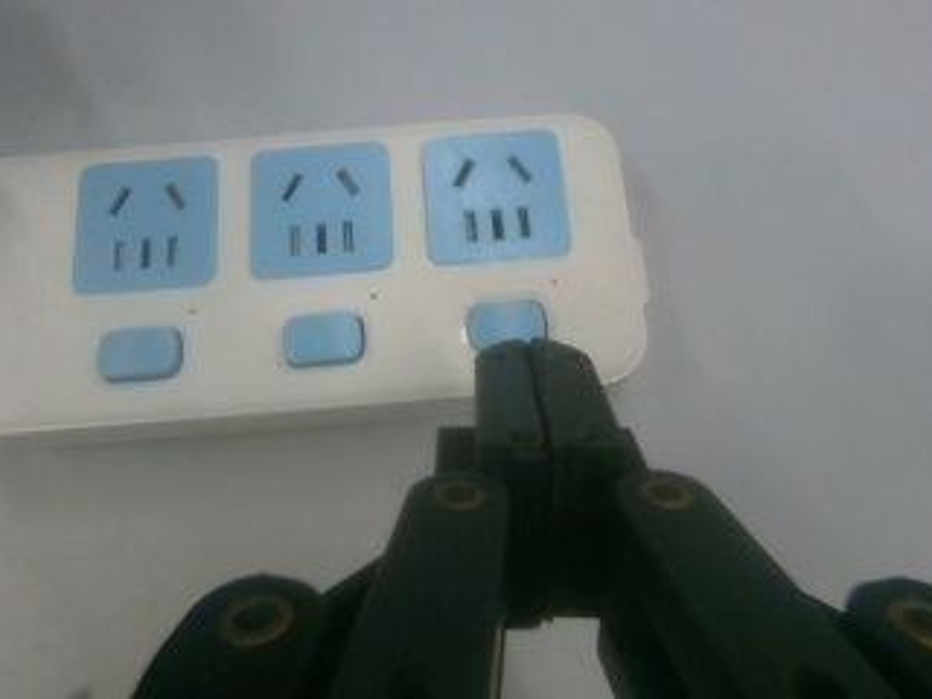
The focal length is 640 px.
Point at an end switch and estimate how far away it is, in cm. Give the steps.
Pixel: (505, 324)
Opposite edges: (466, 329), (546, 317)
Span in pixels = sqrt((546 - 466)^2 + (329 - 317)^2) = 81 px
Physical span ≈ 1.9 cm
Distance = focal length * physical span / span in pixels = 640 * 1.9 / 81 = 15.0 cm
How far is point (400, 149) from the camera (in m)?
0.156
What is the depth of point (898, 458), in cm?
16.7
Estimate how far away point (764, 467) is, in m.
0.167
